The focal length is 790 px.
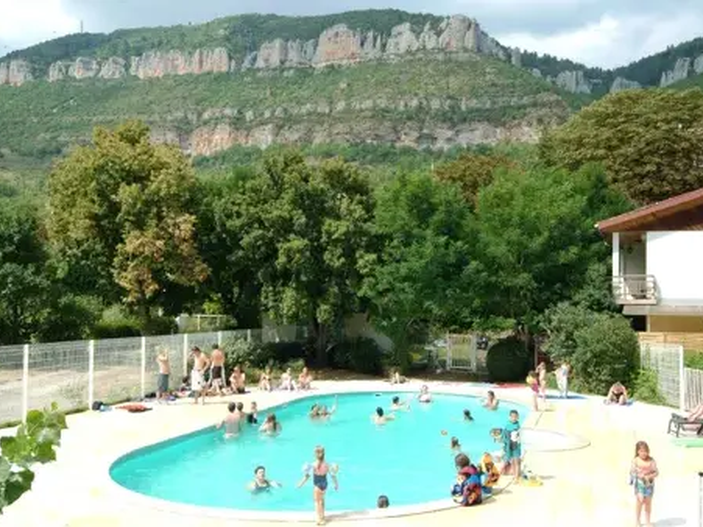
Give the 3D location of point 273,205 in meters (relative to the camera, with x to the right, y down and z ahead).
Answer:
(-3.02, -2.26, 30.51)

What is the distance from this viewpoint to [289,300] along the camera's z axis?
29.3m

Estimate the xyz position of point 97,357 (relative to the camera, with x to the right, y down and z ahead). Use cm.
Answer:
(-731, 271, 2271)

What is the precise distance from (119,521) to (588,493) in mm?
7628

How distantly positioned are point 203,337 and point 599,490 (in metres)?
17.4

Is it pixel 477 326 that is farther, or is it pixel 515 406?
pixel 477 326

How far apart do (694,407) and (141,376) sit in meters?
16.3

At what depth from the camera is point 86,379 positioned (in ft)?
73.7

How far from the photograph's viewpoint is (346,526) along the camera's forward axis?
38.0ft

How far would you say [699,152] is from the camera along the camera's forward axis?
44.6 metres

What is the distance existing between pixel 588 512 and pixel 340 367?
852 inches

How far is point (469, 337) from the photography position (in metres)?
32.8

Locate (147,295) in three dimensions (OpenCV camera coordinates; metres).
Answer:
(-7.72, 1.21, 29.82)

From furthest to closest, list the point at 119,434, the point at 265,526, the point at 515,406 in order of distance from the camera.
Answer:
the point at 515,406
the point at 119,434
the point at 265,526

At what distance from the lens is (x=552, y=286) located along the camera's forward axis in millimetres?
29324

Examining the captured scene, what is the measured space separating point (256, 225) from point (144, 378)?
801cm

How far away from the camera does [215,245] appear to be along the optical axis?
32.2m

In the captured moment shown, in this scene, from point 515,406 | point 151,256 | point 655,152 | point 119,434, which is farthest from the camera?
point 655,152

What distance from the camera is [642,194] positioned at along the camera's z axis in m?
43.4

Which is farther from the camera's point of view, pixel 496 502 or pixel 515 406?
pixel 515 406

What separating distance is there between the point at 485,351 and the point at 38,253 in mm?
18930

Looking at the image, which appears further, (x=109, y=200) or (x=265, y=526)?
(x=109, y=200)

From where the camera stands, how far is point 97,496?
1300cm
